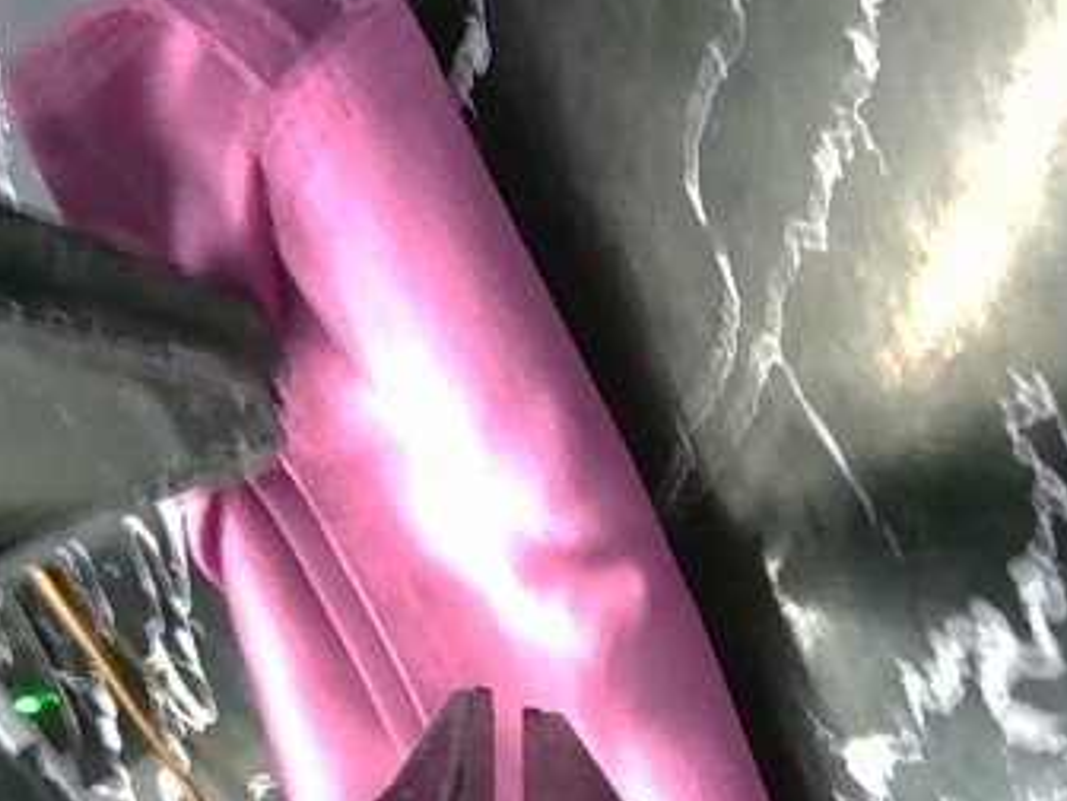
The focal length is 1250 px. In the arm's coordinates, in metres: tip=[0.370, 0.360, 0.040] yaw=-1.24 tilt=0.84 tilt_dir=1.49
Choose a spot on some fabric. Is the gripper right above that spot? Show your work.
Fabric: at (452, 526)
Going straight down, the gripper lands at: (496, 731)
Error right in the picture ≈ -0.023 m
Error up in the picture ≈ 0.013 m
Picture right, in the arm's axes = (cos(yaw), sin(yaw)) = (cos(-1.24), sin(-1.24)) = (0.325, -0.946)
Picture up, in the arm's axes = (-sin(yaw), cos(yaw)) = (0.946, 0.325)
Move = error right × picture right + error up × picture up = -0.023 × (0.325, -0.946) + 0.013 × (0.946, 0.325) = (0.005, 0.026) m
Target = tip + move = (0.370, 0.360) + (0.005, 0.026) = (0.375, 0.386) m
Distance to move = √(0.005² + 0.026²) = 0.026 m
Lined up (within 0.02 m)? 0.026 ≥ 0.02, so no
